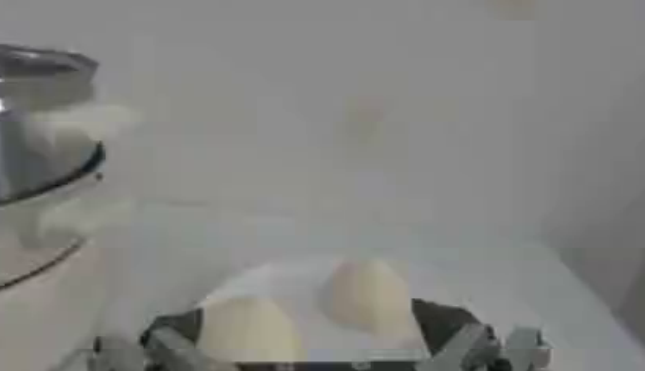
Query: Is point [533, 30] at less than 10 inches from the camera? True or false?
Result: false
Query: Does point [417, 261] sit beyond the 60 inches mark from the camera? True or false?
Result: false
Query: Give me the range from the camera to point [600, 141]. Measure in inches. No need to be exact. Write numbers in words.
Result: twenty-seven inches
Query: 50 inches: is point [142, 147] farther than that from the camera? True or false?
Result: false
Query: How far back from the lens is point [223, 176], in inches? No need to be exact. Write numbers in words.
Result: twenty-eight inches
